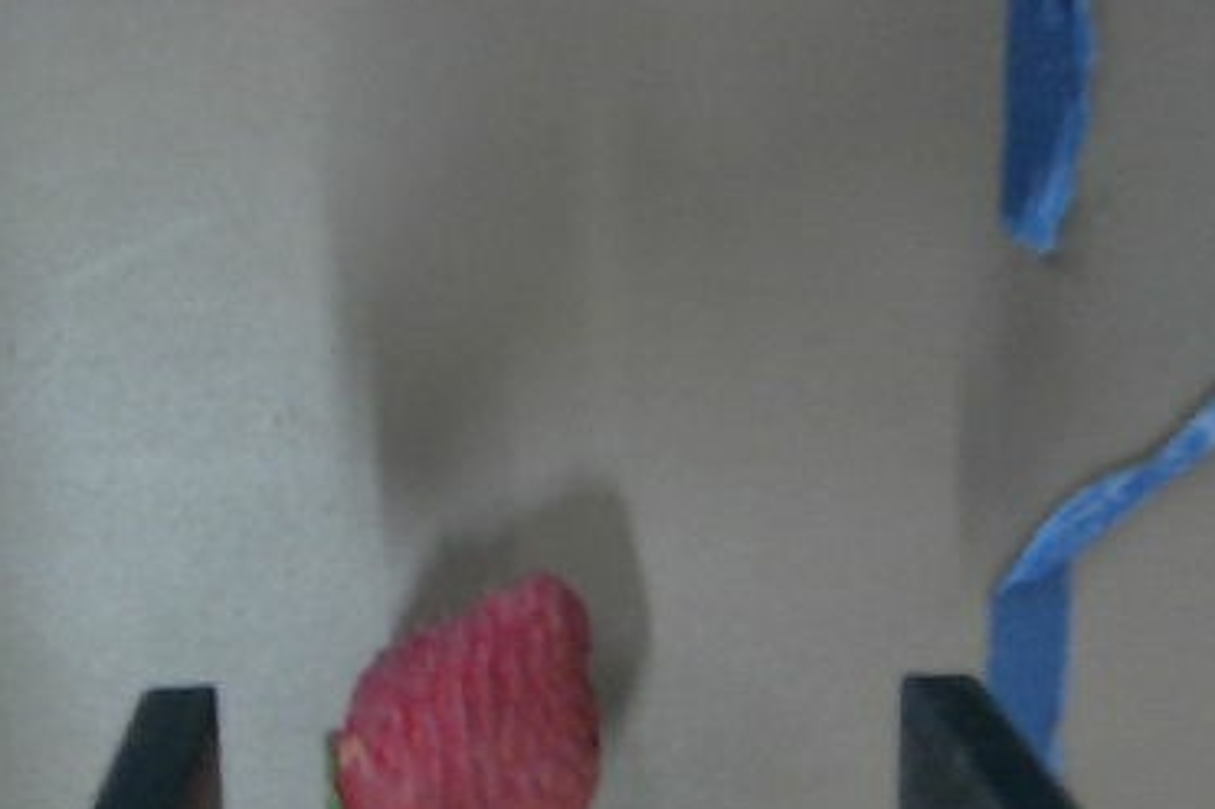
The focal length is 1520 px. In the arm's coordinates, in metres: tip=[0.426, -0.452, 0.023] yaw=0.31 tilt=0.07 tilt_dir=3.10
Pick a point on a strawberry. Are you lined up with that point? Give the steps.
Strawberry: at (469, 754)
Where the gripper would land: (556, 749)
Offset right in the image ≈ -0.009 m
Offset up in the image ≈ 0.000 m
Image right, in the arm's axes = (cos(yaw), sin(yaw)) = (cos(0.31), sin(0.31)) = (0.952, 0.305)
Image up, in the arm's axes = (-sin(yaw), cos(yaw)) = (-0.305, 0.952)
Move = offset right × image right + offset up × image up = -0.009 × (0.952, 0.305) + 0.000 × (-0.305, 0.952) = (-0.009, -0.003) m
Target = tip + move = (0.426, -0.452) + (-0.009, -0.003) = (0.417, -0.455) m
Distance to move = √((-0.009)² + (-0.003)²) = 0.009 m
Lined up (within 0.02 m)? 0.009 < 0.02, so yes
